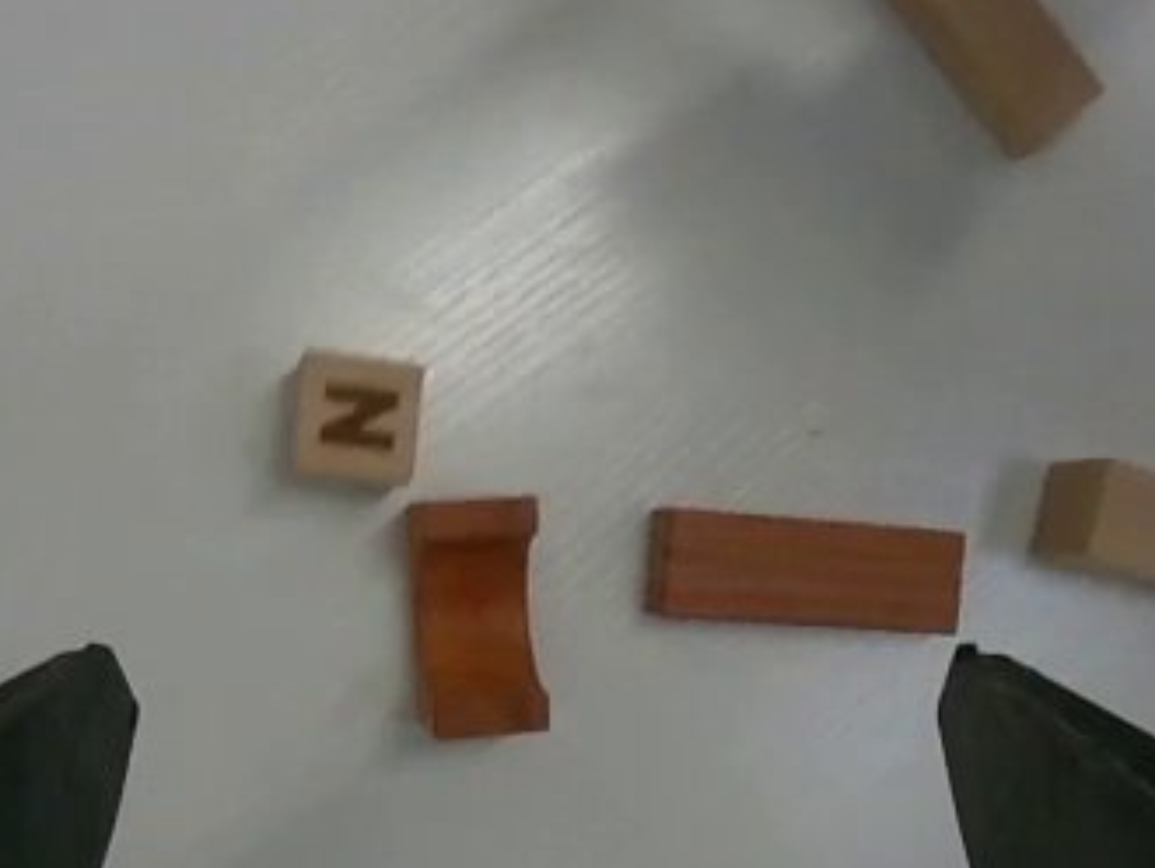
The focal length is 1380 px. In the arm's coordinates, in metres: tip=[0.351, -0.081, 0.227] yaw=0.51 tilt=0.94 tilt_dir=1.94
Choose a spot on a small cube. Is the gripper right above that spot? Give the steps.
Small cube: pixel (355, 435)
Going straight down, the gripper lands at: (401, 631)
Gap right in the image ~ -0.014 m
Gap up in the image ~ 0.049 m
Image right, in the arm's axes = (cos(yaw), sin(yaw)) = (cos(0.51), sin(0.51)) = (0.873, 0.488)
Image up, in the arm's axes = (-sin(yaw), cos(yaw)) = (-0.488, 0.873)
Move = gap right * image right + gap up * image up = -0.014 * (0.873, 0.488) + 0.049 * (-0.488, 0.873) = (-0.036, 0.036) m
Goal = tip + move = (0.351, -0.081) + (-0.036, 0.036) = (0.315, -0.045) m
Distance to move = sqrt((-0.036)**2 + 0.036**2) = 0.051 m
Lined up (within 0.02 m)? 0.051 >= 0.02, so no
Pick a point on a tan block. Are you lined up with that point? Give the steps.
Tan block: pixel (1111, 516)
Going straight down, the gripper lands at: (401, 631)
Gap right in the image ~ 0.197 m
Gap up in the image ~ 0.031 m
Image right, in the arm's axes = (cos(yaw), sin(yaw)) = (cos(0.51), sin(0.51)) = (0.873, 0.488)
Image up, in the arm's axes = (-sin(yaw), cos(yaw)) = (-0.488, 0.873)
Move = gap right * image right + gap up * image up = 0.197 * (0.873, 0.488) + 0.031 * (-0.488, 0.873) = (0.157, 0.123) m
Goal = tip + move = (0.351, -0.081) + (0.157, 0.123) = (0.508, 0.042) m
Distance to move = sqrt(0.157**2 + 0.123**2) = 0.199 m
Lined up (within 0.02 m)? 0.199 >= 0.02, so no
